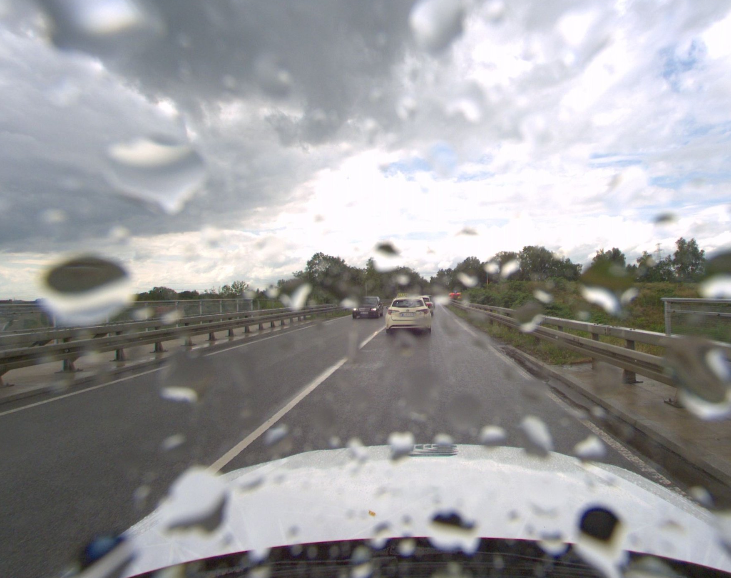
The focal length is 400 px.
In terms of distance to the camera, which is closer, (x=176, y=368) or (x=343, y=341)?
(x=176, y=368)

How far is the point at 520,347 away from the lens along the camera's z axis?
11.2 m

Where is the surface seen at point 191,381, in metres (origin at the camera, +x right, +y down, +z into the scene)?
(-3.04, 1.65, 7.72)

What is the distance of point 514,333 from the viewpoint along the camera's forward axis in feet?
43.6

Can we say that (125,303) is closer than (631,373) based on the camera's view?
No

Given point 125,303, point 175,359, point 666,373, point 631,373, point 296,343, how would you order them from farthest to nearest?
point 125,303
point 296,343
point 175,359
point 631,373
point 666,373

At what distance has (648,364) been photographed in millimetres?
4820

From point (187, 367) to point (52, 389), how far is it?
2.33 metres

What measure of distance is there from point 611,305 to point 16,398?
78999 mm

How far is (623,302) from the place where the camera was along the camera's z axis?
237ft

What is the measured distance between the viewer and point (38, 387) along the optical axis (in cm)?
750

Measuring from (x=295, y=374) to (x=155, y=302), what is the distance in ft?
34.9

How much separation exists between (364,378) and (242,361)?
12.6ft

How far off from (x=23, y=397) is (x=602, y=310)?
257 ft

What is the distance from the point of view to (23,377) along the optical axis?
27.3ft

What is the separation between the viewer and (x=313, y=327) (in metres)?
19.8

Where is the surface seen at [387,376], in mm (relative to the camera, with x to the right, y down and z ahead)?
(476, 1652, 7732)

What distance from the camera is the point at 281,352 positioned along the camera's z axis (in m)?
11.2

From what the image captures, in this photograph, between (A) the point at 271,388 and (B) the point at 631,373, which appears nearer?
(B) the point at 631,373

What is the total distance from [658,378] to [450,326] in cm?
1439

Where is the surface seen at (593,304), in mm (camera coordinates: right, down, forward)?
(42837, 2918, 70562)

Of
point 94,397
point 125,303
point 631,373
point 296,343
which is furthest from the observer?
point 125,303

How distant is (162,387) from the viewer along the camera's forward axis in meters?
7.31
